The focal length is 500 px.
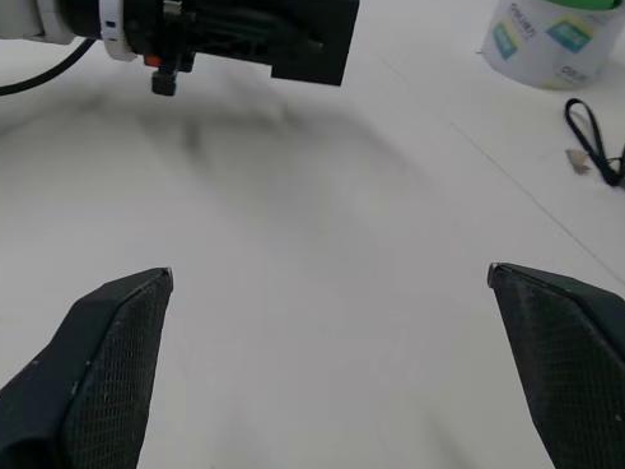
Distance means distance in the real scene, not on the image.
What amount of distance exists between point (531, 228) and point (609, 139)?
0.416 feet

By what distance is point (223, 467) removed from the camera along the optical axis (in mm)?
175

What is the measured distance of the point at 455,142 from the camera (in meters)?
0.337

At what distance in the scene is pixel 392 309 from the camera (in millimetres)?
231

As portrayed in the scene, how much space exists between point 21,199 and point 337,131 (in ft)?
0.621

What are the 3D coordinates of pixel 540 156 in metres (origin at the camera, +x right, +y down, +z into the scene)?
(0.149, -0.051, 0.338)

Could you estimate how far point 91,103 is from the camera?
0.309 meters

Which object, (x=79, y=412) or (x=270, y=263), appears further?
(x=270, y=263)

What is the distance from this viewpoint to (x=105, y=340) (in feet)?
0.223

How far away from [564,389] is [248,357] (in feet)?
0.479

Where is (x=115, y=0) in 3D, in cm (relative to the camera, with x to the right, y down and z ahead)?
(-9.8, -11.6, 24.2)

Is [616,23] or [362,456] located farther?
[616,23]

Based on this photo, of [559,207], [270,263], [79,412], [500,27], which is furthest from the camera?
[500,27]

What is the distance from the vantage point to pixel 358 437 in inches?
7.38

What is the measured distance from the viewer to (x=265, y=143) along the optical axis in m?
0.306

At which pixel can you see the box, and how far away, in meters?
(313, 26), 0.267 meters

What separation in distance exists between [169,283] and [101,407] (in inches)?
1.53

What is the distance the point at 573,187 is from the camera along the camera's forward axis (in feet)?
1.044
